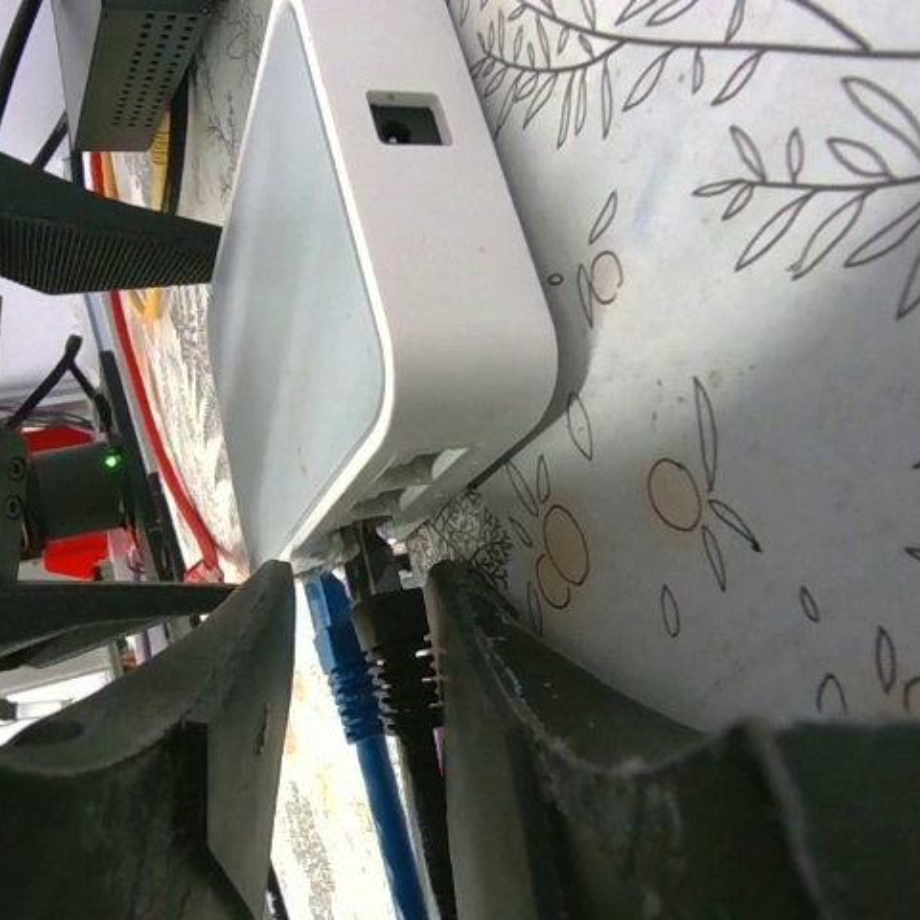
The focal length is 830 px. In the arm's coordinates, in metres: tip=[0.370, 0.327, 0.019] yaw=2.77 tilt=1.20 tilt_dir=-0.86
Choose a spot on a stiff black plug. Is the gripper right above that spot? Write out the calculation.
Stiff black plug: at (393, 643)
Spot straight below the gripper: (361, 571)
Error right in the picture: about 0.018 m
Error up in the picture: about -0.003 m
Picture right, in the arm's axes = (cos(yaw), sin(yaw)) = (cos(2.77), sin(2.77)) = (-0.932, 0.363)
Picture up, in the arm's axes = (-sin(yaw), cos(yaw)) = (-0.363, -0.932)
Move = error right * picture right + error up * picture up = 0.018 * (-0.932, 0.363) + (-0.003) * (-0.363, -0.932) = (-0.016, 0.009) m
New position = tip + move = (0.370, 0.327) + (-0.016, 0.009) = (0.354, 0.336) m
Length of the move = sqrt((-0.016)^2 + 0.009^2) = 0.018 m
Lined up (within 0.02 m)? 0.018 < 0.02, so yes
